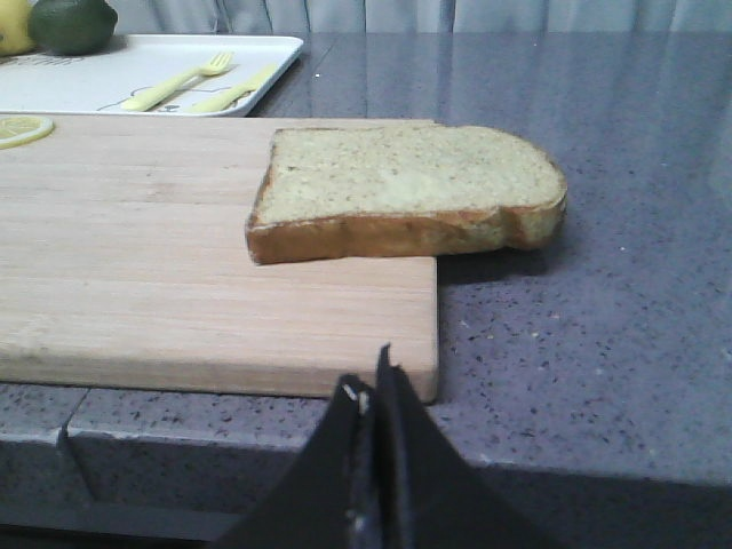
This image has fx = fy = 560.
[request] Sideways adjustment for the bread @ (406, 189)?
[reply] 1.6 cm right
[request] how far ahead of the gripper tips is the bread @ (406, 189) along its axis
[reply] Approximately 15.3 cm
